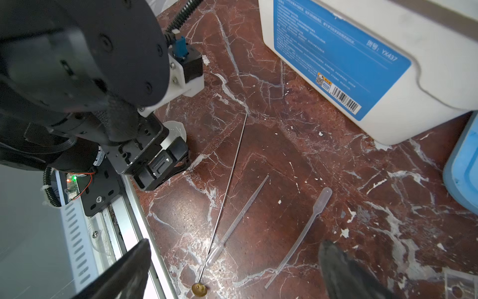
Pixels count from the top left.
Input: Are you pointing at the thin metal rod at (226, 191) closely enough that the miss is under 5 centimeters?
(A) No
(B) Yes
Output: (A) No
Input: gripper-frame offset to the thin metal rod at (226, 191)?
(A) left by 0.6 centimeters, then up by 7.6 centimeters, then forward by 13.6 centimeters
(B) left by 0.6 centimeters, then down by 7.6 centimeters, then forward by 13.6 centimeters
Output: (B) left by 0.6 centimeters, then down by 7.6 centimeters, then forward by 13.6 centimeters
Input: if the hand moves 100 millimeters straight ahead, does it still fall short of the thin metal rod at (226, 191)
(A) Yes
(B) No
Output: (A) Yes
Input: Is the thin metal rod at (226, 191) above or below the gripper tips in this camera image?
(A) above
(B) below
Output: (A) above
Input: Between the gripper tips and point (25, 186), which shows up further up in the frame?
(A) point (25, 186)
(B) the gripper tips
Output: (A) point (25, 186)
